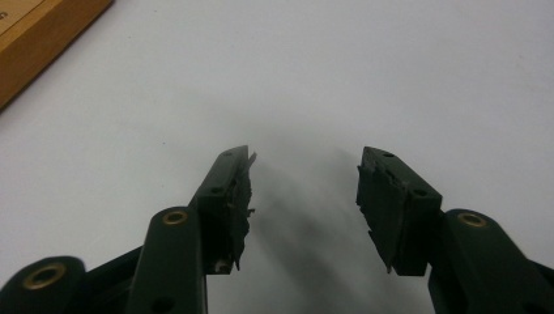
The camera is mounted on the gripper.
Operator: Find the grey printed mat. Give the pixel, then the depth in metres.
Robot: No grey printed mat in this image
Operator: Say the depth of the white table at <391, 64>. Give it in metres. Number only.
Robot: 0.160
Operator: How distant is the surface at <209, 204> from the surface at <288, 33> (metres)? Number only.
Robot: 0.138
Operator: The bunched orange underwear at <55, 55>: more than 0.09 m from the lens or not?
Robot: Not in the image
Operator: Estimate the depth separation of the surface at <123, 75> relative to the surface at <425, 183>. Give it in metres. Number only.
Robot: 0.085
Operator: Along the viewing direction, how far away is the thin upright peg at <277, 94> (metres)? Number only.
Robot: Not in this picture
